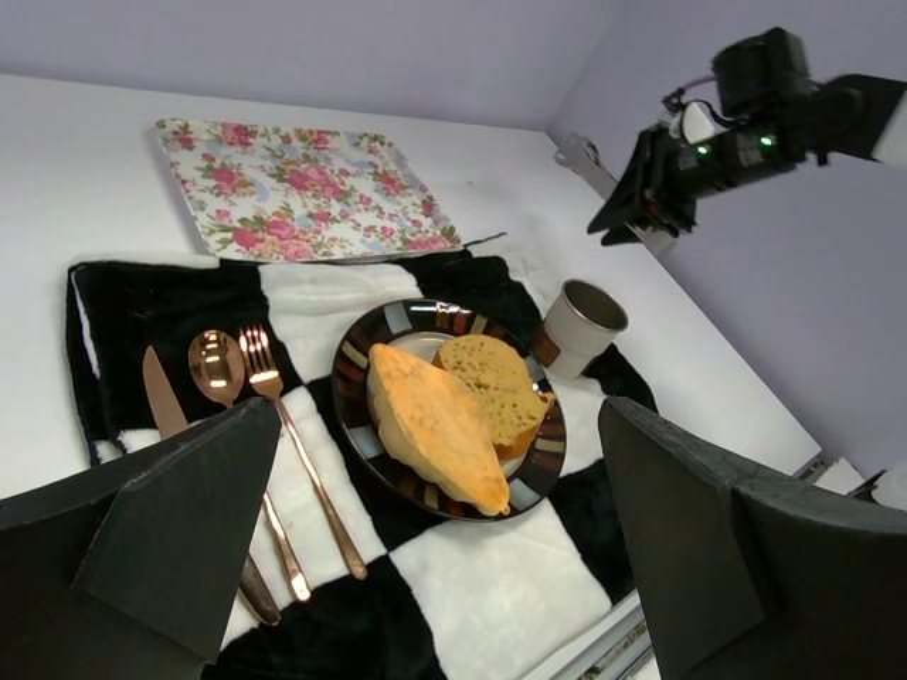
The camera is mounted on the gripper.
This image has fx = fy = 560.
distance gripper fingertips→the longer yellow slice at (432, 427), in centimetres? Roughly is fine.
about 27 cm
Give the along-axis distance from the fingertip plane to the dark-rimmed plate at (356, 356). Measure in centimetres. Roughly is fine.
about 21 cm
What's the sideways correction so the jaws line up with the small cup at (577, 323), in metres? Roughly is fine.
right by 0.12 m
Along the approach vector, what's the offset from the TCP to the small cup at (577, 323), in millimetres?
about 278 mm
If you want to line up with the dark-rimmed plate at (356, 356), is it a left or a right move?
left
